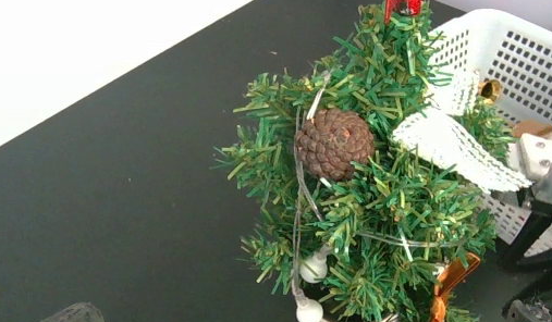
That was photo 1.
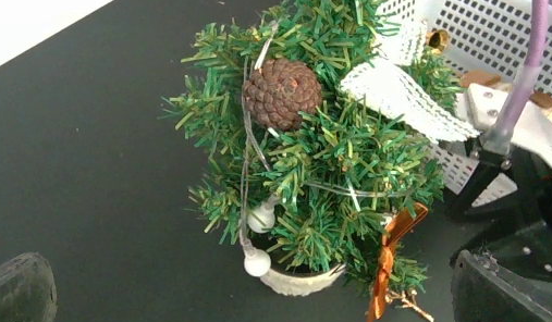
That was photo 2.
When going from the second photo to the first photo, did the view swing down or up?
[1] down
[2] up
2
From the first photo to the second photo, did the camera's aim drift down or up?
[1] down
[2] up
1
